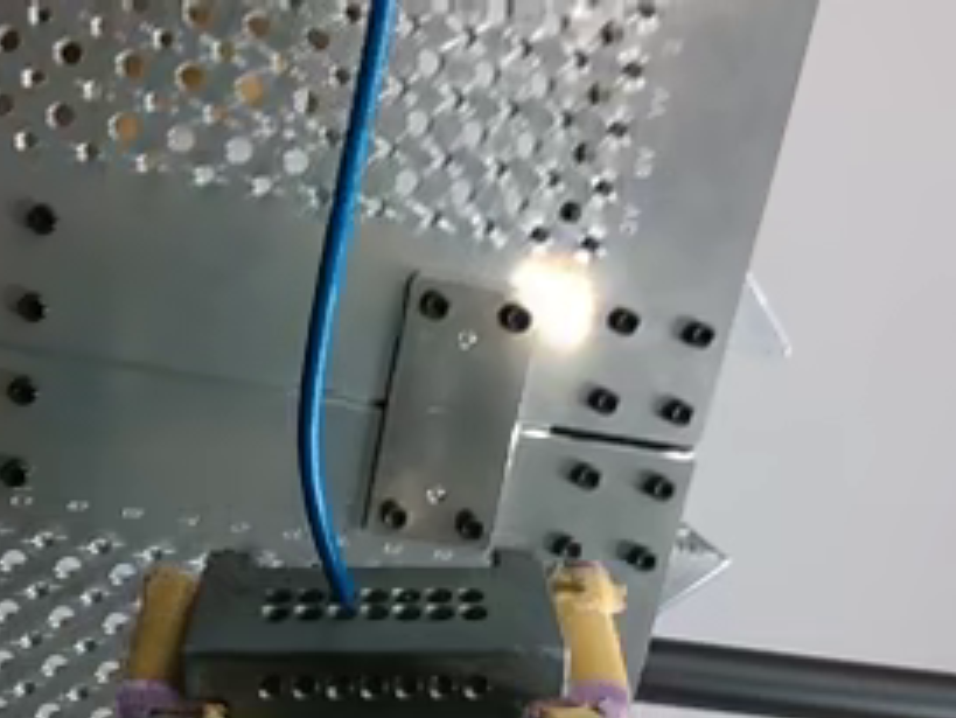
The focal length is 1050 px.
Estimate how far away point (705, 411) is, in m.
0.402
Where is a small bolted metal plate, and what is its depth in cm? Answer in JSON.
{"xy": [449, 422], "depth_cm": 39.0}
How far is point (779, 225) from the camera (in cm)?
41.0
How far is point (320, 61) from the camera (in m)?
0.359
